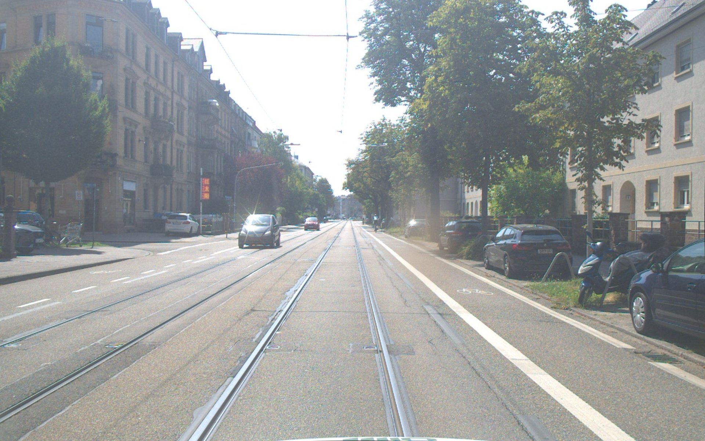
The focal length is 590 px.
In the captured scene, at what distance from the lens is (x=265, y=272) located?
633 inches

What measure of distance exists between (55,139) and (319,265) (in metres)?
14.6

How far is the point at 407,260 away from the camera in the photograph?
2190 cm

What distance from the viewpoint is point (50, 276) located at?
15.6m

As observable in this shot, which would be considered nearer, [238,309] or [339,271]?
[238,309]

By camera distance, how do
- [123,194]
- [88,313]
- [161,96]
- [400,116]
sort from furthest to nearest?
[161,96]
[123,194]
[400,116]
[88,313]

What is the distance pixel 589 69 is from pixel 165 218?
4206 centimetres

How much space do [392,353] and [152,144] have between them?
47.1m

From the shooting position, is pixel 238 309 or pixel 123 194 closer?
pixel 238 309

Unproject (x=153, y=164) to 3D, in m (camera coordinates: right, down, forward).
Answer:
(-17.10, -4.16, 49.48)

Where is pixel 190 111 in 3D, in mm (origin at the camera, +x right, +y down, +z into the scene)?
(-17322, -10331, 60963)

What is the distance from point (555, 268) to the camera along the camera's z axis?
16.4 meters

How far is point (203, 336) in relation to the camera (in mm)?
7618

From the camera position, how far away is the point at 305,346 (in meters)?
7.13

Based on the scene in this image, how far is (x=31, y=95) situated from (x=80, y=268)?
12.1m

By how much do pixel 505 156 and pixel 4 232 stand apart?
18.5 meters

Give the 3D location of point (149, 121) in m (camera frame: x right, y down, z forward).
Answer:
(-17.27, -7.48, 49.01)

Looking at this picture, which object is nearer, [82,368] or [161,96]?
[82,368]

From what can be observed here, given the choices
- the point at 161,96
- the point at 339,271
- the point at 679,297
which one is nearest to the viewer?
the point at 679,297

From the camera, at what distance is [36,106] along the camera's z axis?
26.0m

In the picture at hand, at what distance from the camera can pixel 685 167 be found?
27.2m

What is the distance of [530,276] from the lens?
16.7 meters

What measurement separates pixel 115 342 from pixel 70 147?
76.5ft
